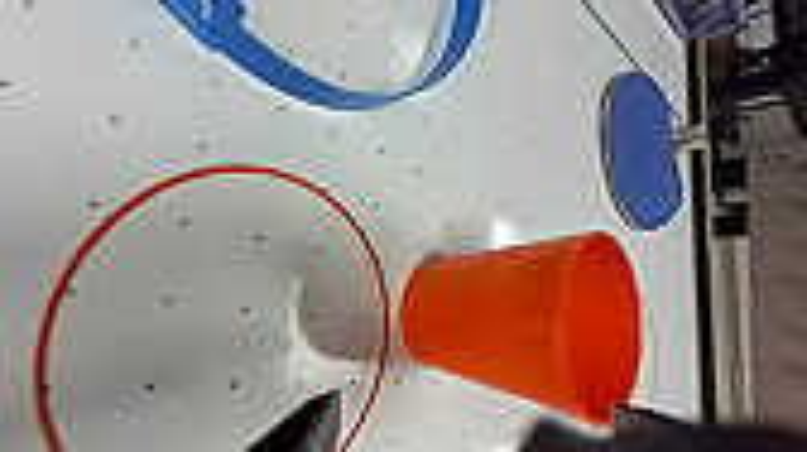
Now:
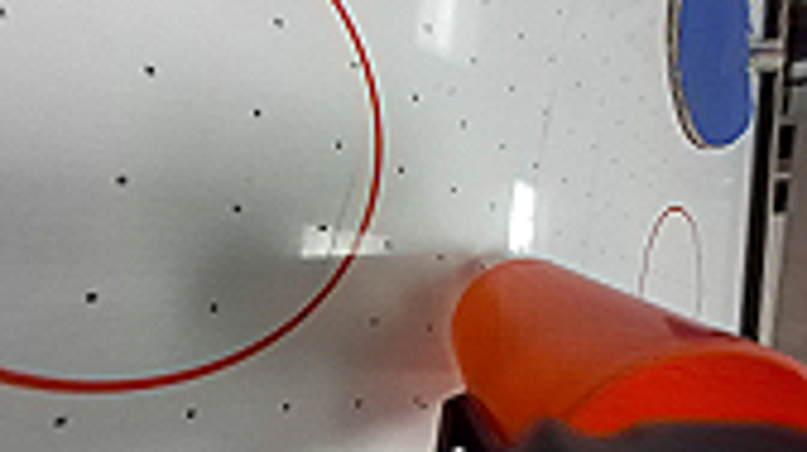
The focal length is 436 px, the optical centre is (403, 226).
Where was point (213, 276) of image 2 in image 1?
hidden
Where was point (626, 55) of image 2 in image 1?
[568, 179]
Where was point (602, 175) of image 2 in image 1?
hidden
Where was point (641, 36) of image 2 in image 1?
[578, 159]
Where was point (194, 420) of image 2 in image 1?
out of view
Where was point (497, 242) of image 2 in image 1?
hidden
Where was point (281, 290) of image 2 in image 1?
hidden
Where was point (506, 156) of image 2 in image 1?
hidden
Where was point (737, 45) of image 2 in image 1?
[662, 142]
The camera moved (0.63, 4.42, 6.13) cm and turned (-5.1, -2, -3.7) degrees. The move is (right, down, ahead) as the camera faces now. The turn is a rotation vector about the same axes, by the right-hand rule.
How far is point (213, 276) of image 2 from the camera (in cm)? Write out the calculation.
Same point in image 1: hidden, so can't triangulate
Depth ≈ 10.8 cm
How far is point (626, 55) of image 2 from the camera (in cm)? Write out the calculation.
Same point in image 1: (568, 179)
Lens distortion: small
With the camera's turn undone = (568, 179) rotated by (5.1, 2, 3.7) degrees = (592, 150)
Parallax in y = 150 - 55 = 95 px
Pixels from centre = 150 - 226 = -76 px
Depth = (focal length · move down - pixels from centre · move ahead) / parallax = (436 · 4.42 - (-76) · 6.13) / 95 = (1927.12 - (-465.88)) / 95 = 2393 / 95 = 25.2 cm
